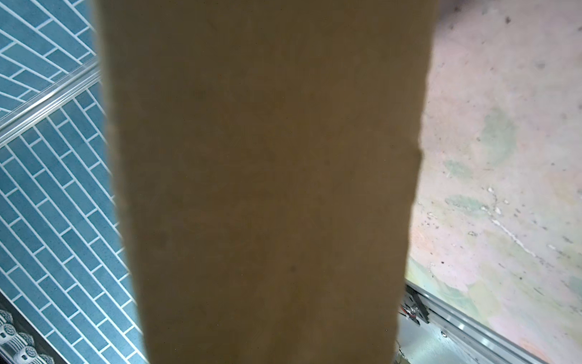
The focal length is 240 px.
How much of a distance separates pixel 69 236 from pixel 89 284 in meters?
0.141

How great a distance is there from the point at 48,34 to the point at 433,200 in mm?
752

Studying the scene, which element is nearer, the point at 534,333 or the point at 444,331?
the point at 534,333

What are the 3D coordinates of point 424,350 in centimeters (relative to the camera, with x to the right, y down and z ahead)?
(32.3, 38.4, 57.6)

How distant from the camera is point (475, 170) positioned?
0.555 feet

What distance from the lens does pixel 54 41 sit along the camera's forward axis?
0.523 m

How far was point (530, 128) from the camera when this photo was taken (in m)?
0.127

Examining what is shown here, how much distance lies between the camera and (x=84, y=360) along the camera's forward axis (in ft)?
2.150

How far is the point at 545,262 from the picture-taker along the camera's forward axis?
0.532 feet

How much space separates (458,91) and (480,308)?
0.761ft

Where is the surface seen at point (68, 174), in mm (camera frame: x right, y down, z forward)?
(-612, -19, 644)

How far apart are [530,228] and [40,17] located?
2.535 feet

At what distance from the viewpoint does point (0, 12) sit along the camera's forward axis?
417 millimetres

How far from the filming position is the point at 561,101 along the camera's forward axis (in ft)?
0.368

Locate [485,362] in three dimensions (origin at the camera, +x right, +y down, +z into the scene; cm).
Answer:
(25.7, 22.3, 31.6)

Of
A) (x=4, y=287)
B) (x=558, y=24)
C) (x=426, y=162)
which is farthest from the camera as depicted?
(x=4, y=287)

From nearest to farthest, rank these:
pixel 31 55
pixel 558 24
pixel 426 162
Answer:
pixel 558 24 < pixel 426 162 < pixel 31 55

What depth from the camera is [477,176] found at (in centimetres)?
17.1

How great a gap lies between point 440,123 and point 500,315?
19.9 centimetres

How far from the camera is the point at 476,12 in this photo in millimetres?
121

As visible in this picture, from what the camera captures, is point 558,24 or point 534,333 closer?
point 558,24

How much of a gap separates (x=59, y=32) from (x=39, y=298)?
64.5 centimetres

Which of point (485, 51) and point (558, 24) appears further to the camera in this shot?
point (485, 51)
